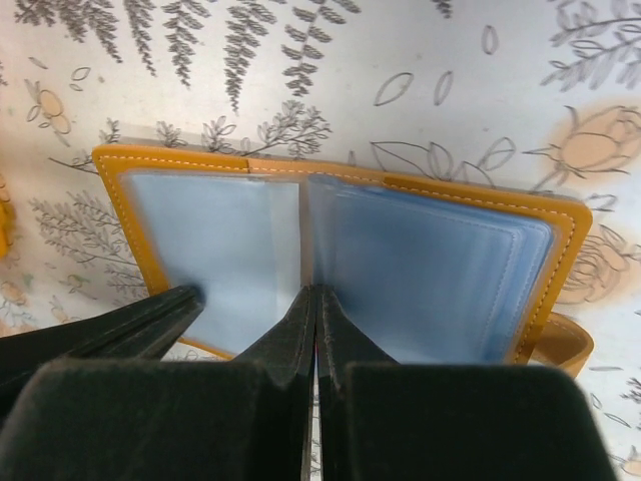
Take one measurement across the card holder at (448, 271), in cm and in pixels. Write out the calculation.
Actual size ≈ 16.6 cm
Edges: (132, 246), (561, 284)
Size in the image = √((561 − 132)² + (284 − 246)²) = 431 px
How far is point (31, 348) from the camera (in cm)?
12.0
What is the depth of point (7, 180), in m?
0.18
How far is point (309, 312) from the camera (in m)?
0.12
